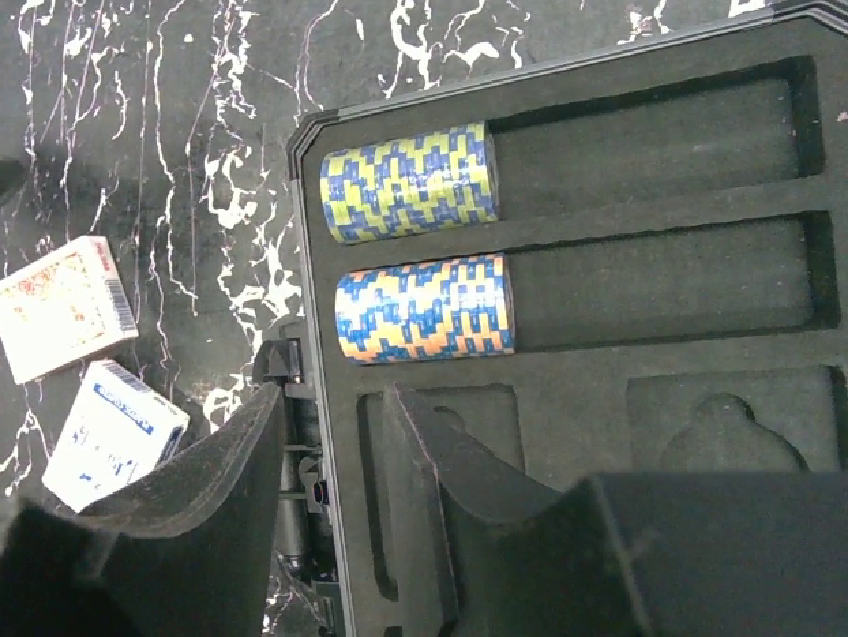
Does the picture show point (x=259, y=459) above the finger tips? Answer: No.
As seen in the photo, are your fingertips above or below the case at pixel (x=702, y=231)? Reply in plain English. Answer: The fingertips appear below the case at pixel (x=702, y=231) in the photo.
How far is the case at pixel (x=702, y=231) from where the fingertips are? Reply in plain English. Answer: Roughly 166 mm.
